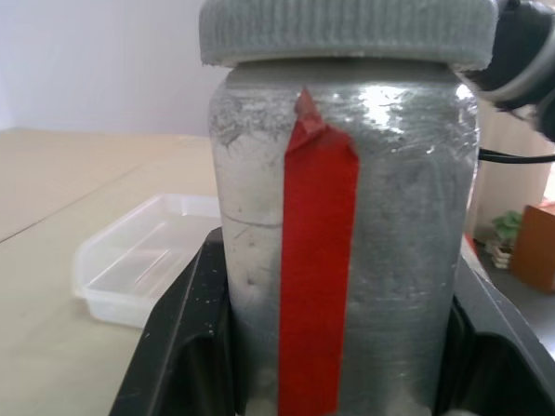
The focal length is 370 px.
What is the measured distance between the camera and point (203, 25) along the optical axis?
0.204ft

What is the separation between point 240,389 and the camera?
0.220ft

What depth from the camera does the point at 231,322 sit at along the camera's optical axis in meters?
0.065

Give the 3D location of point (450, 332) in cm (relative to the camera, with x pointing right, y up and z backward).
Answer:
(3.0, -2.2, -6.2)

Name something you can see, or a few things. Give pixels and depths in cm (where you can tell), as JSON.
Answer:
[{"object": "box", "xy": [149, 264], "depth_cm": 27.6}, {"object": "jar", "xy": [344, 264]}]

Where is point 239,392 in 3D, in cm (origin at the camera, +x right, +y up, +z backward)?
(-0.7, -3.4, -6.7)

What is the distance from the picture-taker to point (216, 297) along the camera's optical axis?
6.4 centimetres

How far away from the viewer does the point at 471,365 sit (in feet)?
0.194

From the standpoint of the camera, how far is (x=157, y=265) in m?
0.275

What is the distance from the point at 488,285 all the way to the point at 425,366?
0.020 meters

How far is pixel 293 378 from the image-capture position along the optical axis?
0.195 feet

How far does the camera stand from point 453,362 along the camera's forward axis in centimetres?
6.1

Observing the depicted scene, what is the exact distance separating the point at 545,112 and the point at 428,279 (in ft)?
0.838

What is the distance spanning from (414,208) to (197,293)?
0.040 meters
